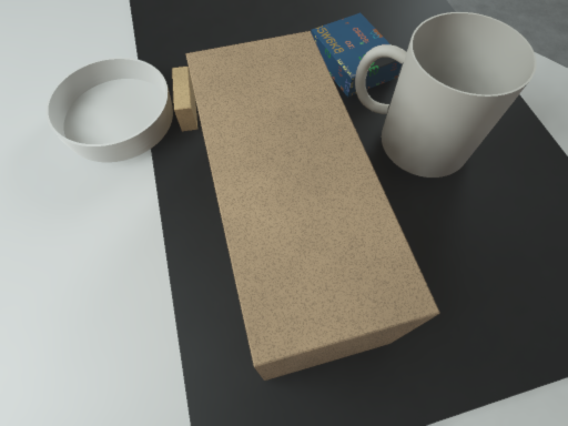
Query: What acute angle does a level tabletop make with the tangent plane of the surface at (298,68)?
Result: 0 deg
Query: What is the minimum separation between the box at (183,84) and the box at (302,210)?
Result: 0.021 m
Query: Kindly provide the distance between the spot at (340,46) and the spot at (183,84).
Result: 0.179 m
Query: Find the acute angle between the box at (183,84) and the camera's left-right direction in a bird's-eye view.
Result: 80 deg
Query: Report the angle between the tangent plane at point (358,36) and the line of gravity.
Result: 90 deg
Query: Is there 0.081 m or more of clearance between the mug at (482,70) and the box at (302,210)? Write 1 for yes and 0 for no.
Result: 0
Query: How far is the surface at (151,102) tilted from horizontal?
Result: 0 deg
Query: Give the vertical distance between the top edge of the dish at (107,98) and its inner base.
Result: 0.026 m
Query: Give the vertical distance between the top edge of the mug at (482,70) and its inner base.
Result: 0.107 m
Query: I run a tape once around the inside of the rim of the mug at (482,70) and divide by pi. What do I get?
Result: 0.093 m
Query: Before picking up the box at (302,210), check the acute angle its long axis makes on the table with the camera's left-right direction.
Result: 75 deg
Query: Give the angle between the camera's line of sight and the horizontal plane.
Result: 62 deg
